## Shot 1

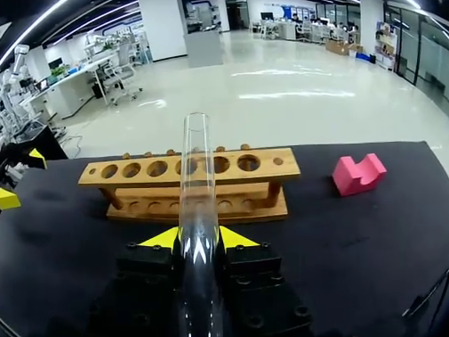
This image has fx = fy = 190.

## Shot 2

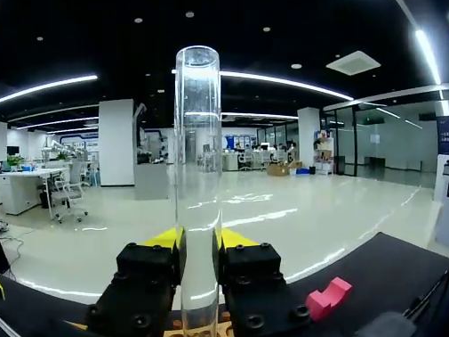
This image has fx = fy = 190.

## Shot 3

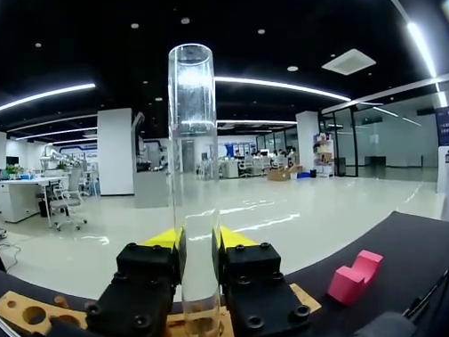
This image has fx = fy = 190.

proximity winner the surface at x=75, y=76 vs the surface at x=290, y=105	surface at x=75, y=76
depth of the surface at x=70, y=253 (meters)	1.4
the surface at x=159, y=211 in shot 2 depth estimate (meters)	3.0
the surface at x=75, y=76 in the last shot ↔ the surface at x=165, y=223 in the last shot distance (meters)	3.4
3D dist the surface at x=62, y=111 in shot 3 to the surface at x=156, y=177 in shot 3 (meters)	3.7
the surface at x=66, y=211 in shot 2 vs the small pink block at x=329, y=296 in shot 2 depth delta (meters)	2.0
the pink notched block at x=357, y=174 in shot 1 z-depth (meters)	0.2
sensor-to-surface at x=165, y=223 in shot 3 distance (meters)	2.7
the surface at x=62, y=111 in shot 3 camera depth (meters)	3.7
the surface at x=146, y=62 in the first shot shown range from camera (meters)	4.3
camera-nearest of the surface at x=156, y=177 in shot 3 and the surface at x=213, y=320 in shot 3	surface at x=213, y=320 in shot 3
